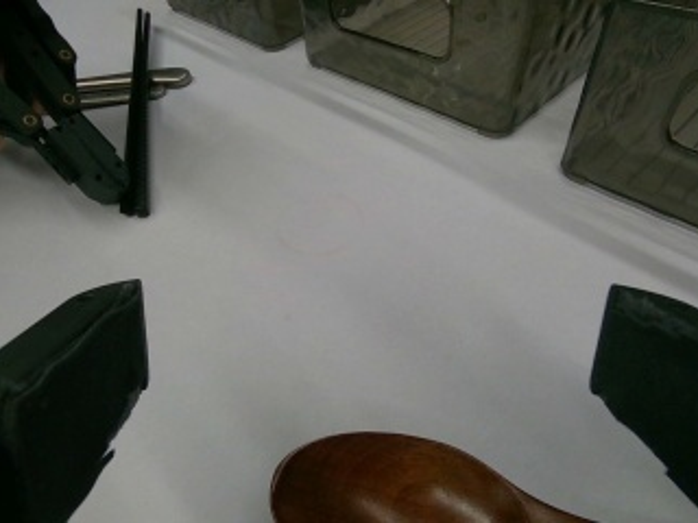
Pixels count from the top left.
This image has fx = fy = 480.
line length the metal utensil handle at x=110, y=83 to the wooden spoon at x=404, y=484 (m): 0.312
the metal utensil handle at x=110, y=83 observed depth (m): 0.311
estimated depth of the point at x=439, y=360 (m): 0.163
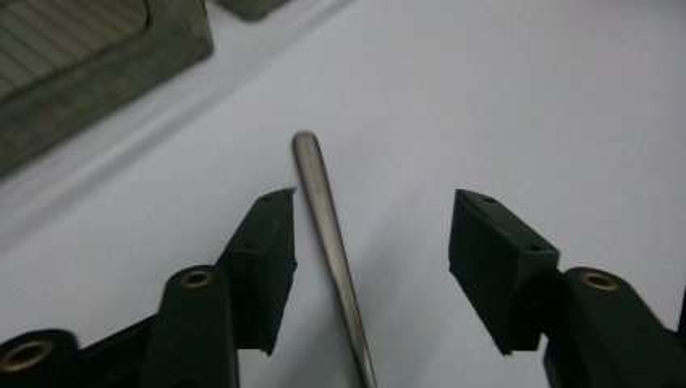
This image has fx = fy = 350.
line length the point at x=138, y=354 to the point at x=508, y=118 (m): 0.208
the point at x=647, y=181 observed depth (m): 0.189
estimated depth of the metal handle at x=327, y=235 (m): 0.155
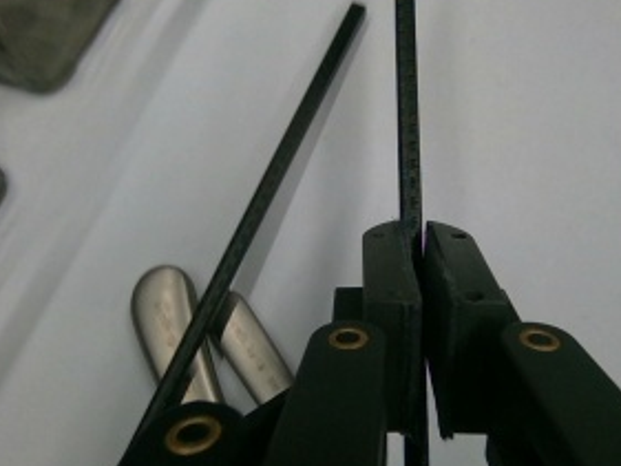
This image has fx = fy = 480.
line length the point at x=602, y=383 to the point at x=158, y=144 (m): 0.156
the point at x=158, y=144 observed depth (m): 0.174
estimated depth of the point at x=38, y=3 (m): 0.164
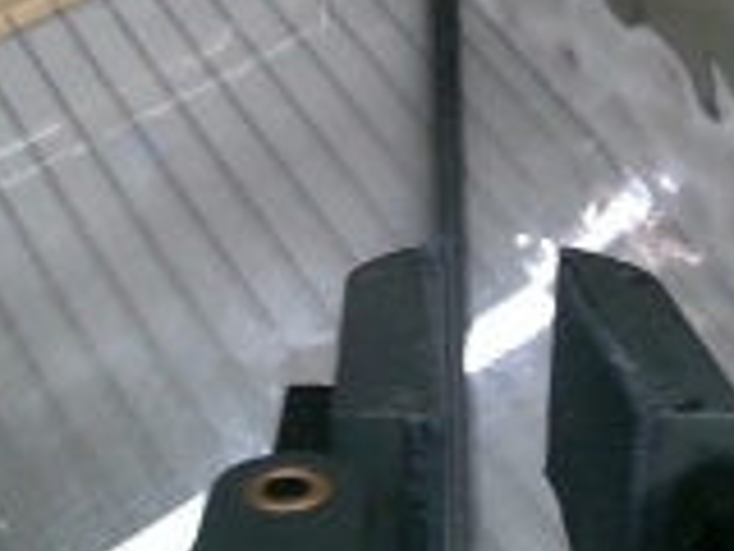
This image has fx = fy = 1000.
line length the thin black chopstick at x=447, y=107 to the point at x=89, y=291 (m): 0.083
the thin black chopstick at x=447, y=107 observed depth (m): 0.214
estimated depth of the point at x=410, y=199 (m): 0.205
